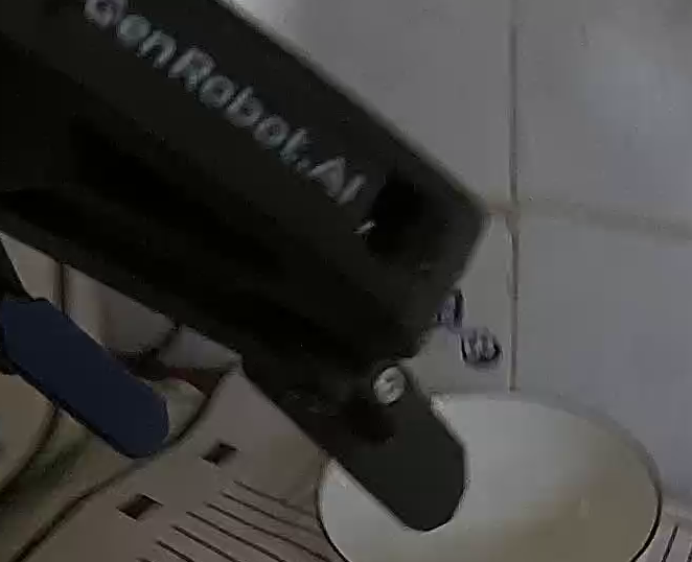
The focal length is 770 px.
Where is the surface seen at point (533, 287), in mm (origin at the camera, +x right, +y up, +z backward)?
(76, -2, -312)

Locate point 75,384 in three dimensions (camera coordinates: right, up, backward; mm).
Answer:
(-58, -20, -159)

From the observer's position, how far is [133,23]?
0.252 ft

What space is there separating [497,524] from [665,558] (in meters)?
0.064

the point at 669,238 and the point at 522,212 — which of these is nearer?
the point at 669,238

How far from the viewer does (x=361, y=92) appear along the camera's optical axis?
32.4 cm

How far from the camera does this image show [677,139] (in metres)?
0.261

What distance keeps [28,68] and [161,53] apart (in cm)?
1.4

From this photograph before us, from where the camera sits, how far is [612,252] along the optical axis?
0.289m

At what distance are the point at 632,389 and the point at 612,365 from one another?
0.013 meters

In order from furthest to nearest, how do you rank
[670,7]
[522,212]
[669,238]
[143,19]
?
[522,212]
[669,238]
[670,7]
[143,19]

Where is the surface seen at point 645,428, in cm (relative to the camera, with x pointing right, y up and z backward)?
(12.4, -5.9, -30.2)

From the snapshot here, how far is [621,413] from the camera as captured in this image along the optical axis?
0.307 m

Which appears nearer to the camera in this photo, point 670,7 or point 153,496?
point 670,7

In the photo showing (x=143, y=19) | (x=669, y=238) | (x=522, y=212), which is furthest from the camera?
(x=522, y=212)

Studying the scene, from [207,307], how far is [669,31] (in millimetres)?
217

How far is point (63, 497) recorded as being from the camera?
30.8 centimetres

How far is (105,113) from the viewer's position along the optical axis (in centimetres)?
7.9

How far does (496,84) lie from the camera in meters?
0.291

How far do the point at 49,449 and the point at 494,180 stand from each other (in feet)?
0.761

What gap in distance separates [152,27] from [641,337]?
10.20 inches

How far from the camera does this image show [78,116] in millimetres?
80

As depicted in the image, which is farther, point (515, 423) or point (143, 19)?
point (515, 423)
